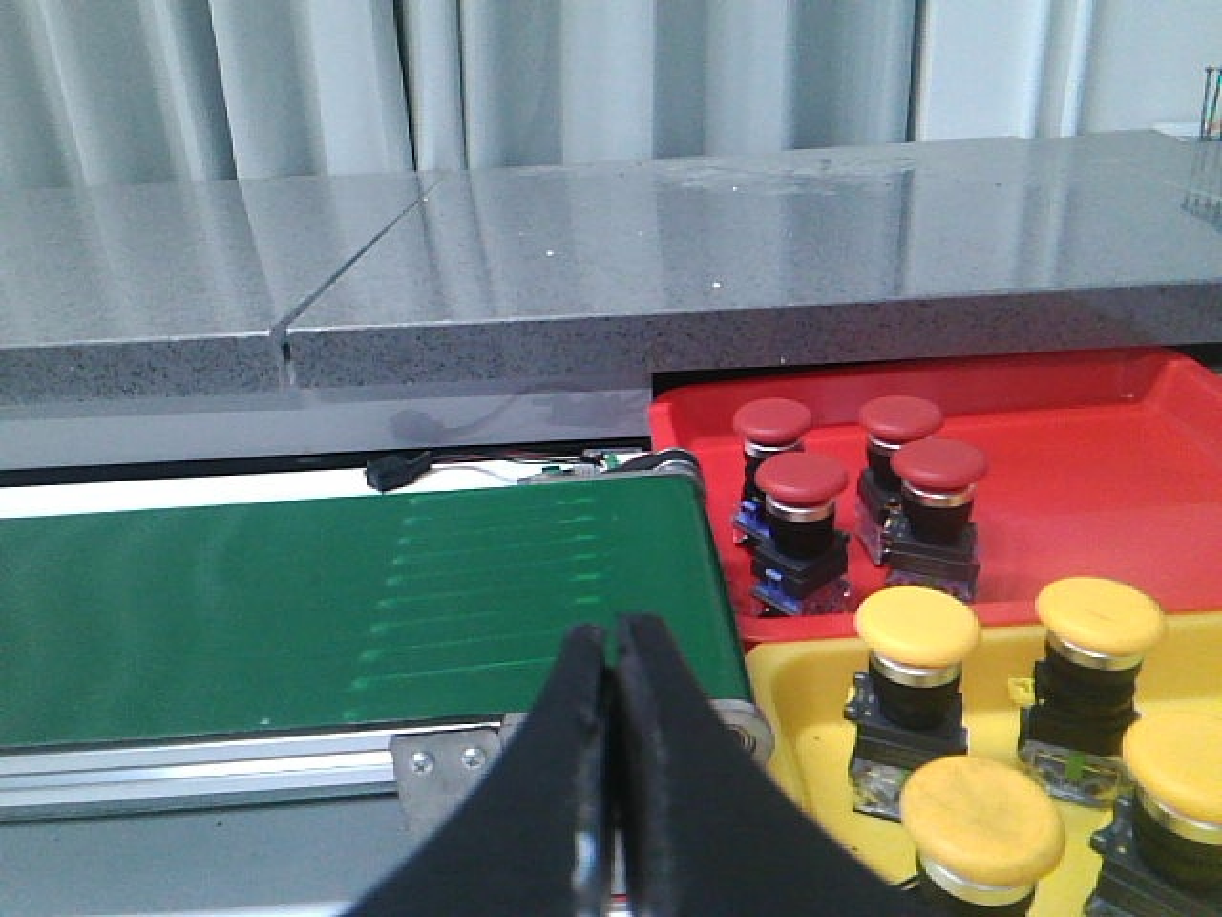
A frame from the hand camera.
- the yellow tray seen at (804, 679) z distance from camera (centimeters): 36.6
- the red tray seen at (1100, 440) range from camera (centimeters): 55.3
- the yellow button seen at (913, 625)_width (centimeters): 3.7
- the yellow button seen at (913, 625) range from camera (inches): 11.7
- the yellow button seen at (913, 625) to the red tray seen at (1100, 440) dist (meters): 0.324
